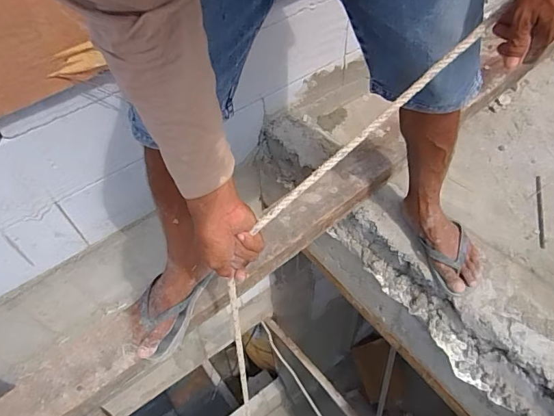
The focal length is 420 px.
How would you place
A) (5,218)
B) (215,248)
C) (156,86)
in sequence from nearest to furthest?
(156,86) < (215,248) < (5,218)

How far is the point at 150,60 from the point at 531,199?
105.2 centimetres

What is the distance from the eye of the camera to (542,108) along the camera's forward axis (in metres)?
1.276

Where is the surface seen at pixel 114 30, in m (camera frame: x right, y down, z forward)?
(-0.142, -0.155, 0.362)

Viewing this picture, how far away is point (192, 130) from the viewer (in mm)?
451

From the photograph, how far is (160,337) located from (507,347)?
68.1 centimetres

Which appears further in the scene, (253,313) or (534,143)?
(253,313)

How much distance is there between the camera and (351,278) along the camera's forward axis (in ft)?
3.741

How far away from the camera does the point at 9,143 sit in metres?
0.810

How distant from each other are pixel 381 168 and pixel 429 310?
34.5cm

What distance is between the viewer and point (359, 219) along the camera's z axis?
1.027m

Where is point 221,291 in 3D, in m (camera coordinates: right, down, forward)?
(-0.117, 0.175, 0.871)

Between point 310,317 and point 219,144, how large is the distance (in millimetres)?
2311

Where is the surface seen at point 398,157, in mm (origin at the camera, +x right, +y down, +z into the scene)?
(302, -125, 1036)

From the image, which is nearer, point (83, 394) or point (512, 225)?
point (83, 394)

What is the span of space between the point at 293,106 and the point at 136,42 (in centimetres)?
87.3

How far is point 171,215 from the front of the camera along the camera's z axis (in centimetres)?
73.0

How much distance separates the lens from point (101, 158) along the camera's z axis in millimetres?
942

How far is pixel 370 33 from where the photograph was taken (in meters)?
0.638

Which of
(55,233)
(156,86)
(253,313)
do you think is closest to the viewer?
(156,86)

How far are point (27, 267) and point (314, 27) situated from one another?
36.95 inches

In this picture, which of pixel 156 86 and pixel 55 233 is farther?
pixel 55 233

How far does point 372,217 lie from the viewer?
3.299 ft
